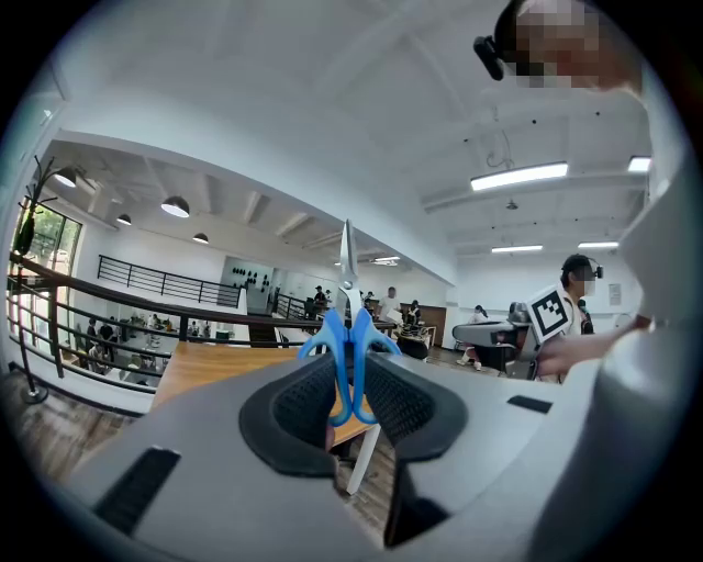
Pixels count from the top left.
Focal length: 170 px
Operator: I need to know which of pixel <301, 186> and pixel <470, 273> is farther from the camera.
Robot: pixel <470, 273>
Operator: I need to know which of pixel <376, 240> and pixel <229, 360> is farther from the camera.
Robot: pixel <376, 240>
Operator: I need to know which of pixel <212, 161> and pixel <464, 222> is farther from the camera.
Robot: pixel <464, 222>
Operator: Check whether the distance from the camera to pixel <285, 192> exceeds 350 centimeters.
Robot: No.
